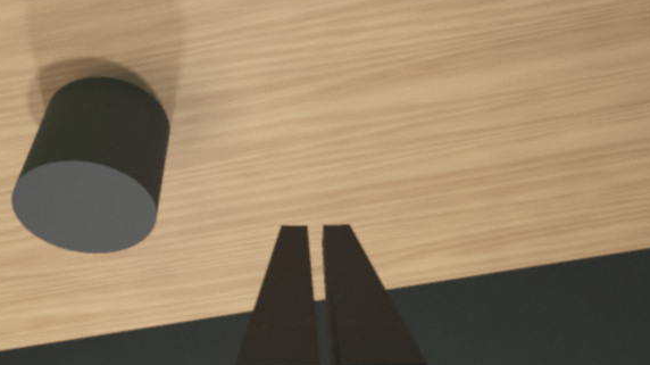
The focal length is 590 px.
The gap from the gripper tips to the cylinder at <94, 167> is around 0.11 metres.
